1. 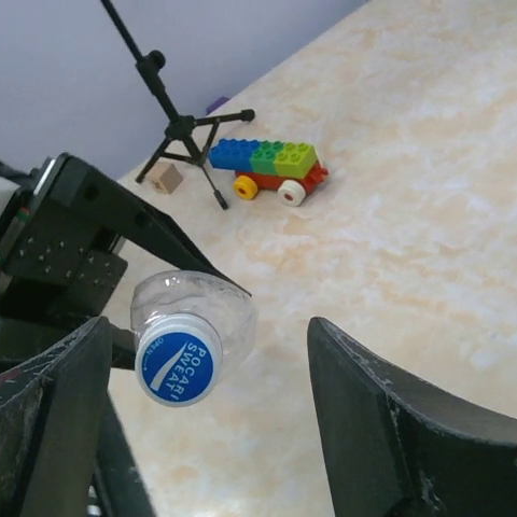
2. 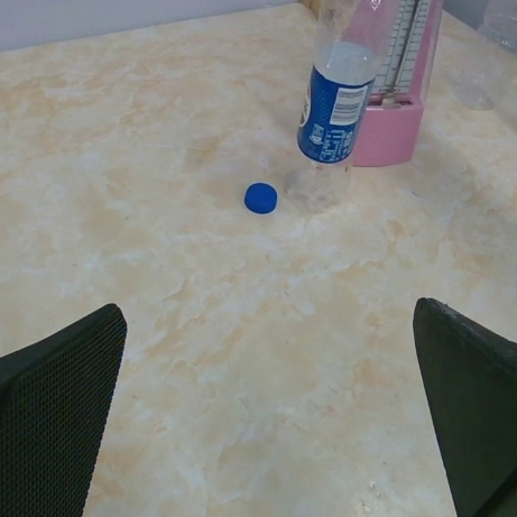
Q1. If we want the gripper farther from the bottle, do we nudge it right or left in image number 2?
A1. left

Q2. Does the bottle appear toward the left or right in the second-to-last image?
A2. left

